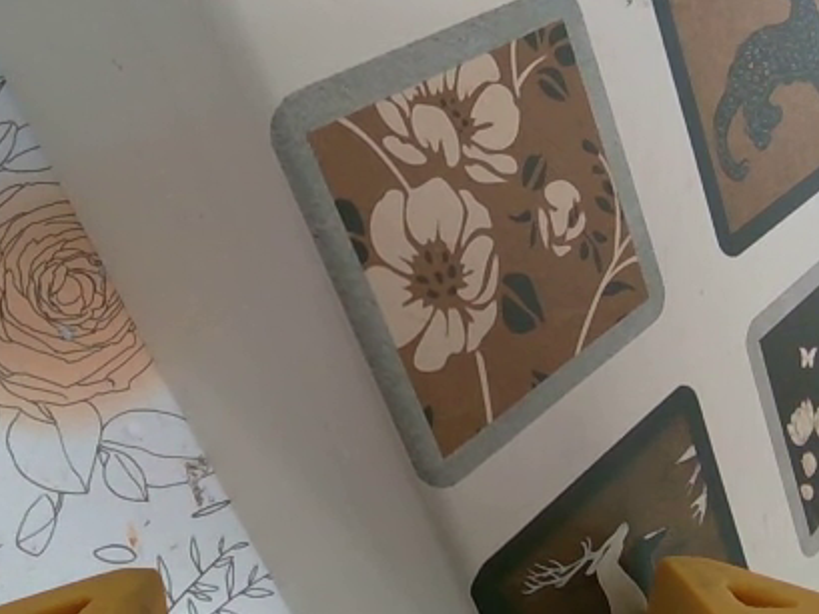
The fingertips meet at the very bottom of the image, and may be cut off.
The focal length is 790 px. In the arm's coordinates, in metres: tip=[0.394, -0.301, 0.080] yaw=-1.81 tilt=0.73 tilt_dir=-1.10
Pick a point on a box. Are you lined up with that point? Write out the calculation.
Box: pixel (221, 11)
Going straight down, the gripper lands at: (405, 603)
Gap right in the picture ≈ -0.030 m
Gap up in the picture ≈ 0.059 m
Picture right, in the arm's axes = (cos(yaw), sin(yaw)) = (cos(-1.81), sin(-1.81)) = (-0.237, -0.972)
Picture up, in the arm's axes = (-sin(yaw), cos(yaw)) = (0.972, -0.237)
Move = gap right × picture right + gap up × picture up = -0.030 × (-0.237, -0.972) + 0.059 × (0.972, -0.237) = (0.064, 0.015) m
Goal = tip + move = (0.394, -0.301) + (0.064, 0.015) = (0.458, -0.286) m
Length of the move = √(0.064² + 0.015²) = 0.066 m
Lined up (within 0.02 m)? 0.066 ≥ 0.02, so no
